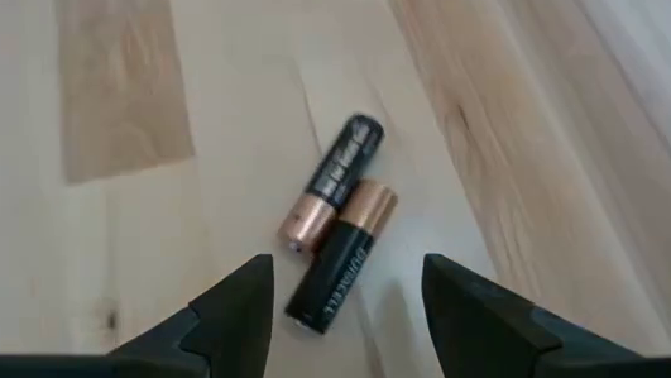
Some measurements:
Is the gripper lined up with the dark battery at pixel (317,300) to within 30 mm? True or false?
True.
